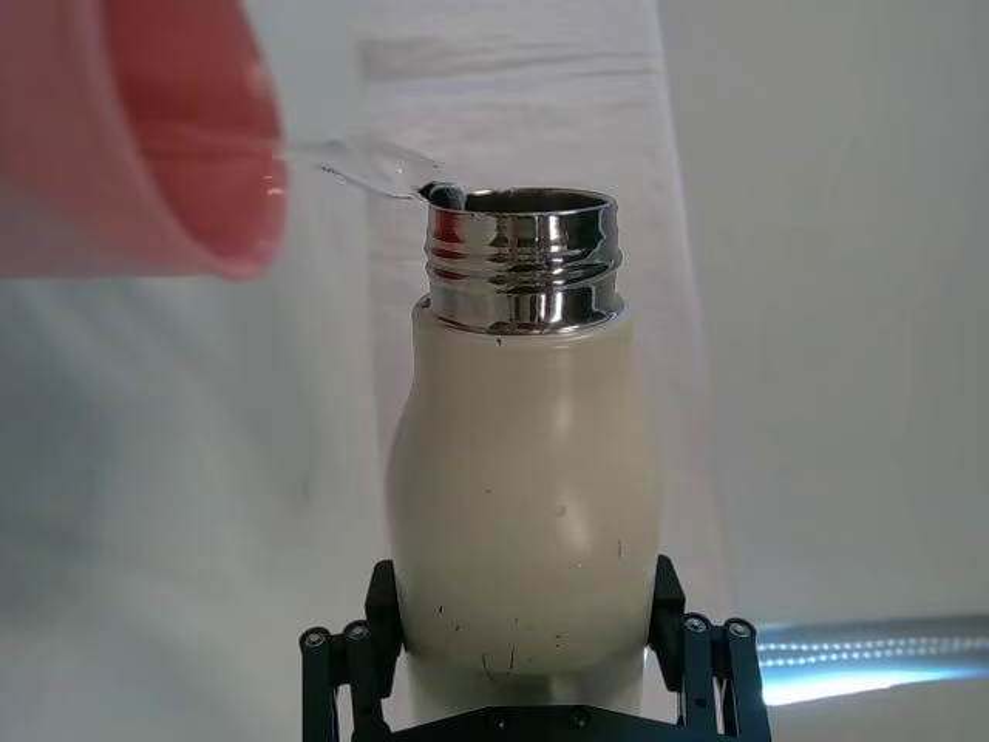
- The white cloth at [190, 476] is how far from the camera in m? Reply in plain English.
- Seen from the camera, the white cloth at [190, 476] lies at a depth of 0.24 meters.
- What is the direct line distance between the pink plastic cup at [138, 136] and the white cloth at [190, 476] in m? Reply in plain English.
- The distance separating the pink plastic cup at [138, 136] and the white cloth at [190, 476] is roughly 0.14 meters.
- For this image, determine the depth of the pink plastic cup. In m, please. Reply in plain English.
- The camera sees the pink plastic cup at a depth of 0.14 meters.
